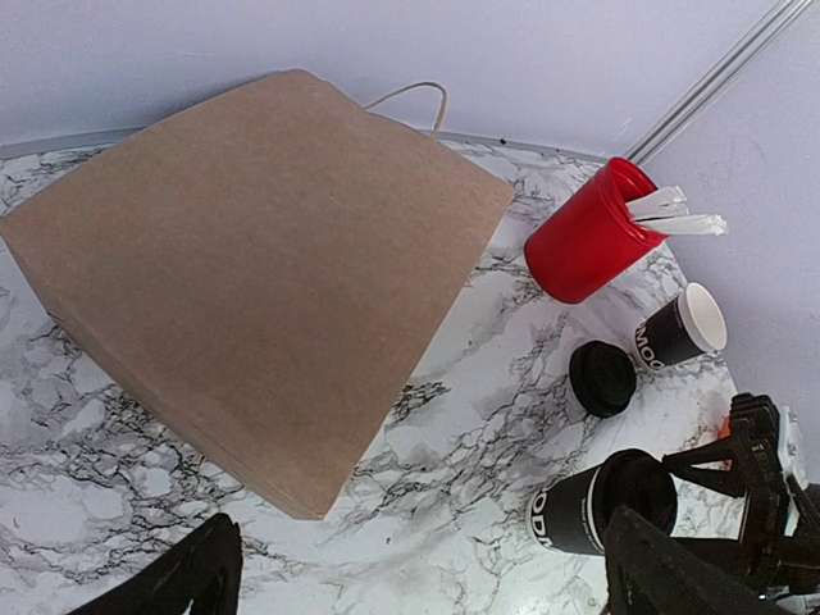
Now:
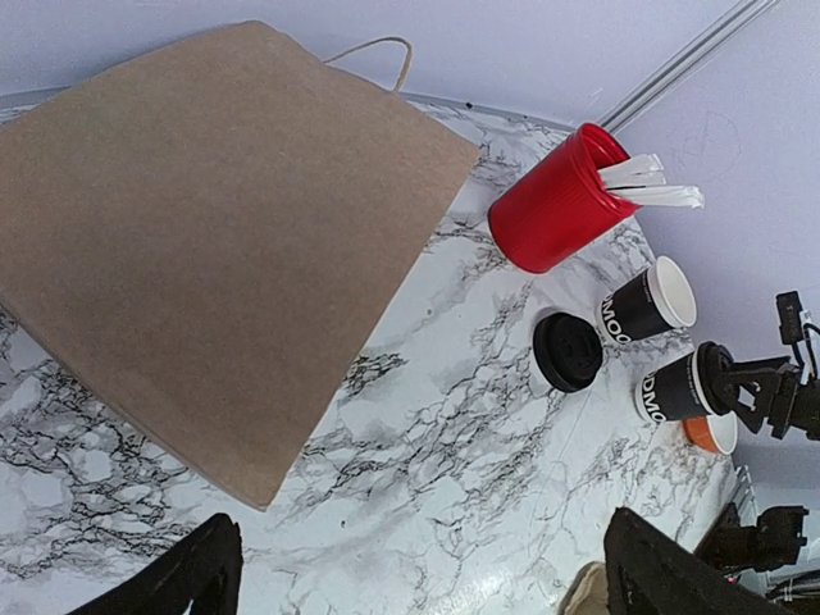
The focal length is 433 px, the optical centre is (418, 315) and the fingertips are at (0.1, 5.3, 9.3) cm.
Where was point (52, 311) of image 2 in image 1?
[128, 339]
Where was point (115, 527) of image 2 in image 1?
[173, 539]
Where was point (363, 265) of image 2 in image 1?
[410, 301]
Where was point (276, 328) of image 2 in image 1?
[332, 358]
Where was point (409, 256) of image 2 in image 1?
[452, 292]
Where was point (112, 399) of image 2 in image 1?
[183, 418]
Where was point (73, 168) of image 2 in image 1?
[140, 211]
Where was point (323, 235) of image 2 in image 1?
[373, 273]
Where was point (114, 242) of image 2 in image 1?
[183, 279]
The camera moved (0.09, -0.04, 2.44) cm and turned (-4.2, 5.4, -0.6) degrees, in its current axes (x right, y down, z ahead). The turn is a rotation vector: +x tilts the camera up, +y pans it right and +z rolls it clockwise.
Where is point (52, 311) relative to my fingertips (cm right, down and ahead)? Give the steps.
In image 1: (128, 339)
Lens distortion: too large to triangulate
Estimated depth ≈ 14.6 cm
Right of the camera ≈ -16.4 cm
Down from the camera ≈ -0.2 cm
From the fingertips = (right, down, depth) - fingertips = (-16.4, -0.2, 14.6) - (0.1, 5.3, 9.3) = (-16.5, -5.5, 5.3) cm
Between the fingers? no
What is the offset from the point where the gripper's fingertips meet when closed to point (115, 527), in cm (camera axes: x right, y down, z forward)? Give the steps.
In image 1: (173, 539)
Lens distortion: too large to triangulate
Estimated depth ≈ 21.0 cm
Right of the camera ≈ -19.6 cm
Down from the camera ≈ 13.7 cm
From the fingertips = (right, down, depth) - fingertips = (-19.6, 13.7, 21.0) - (0.1, 5.3, 9.3) = (-19.7, 8.4, 11.7) cm
Between the fingers? no
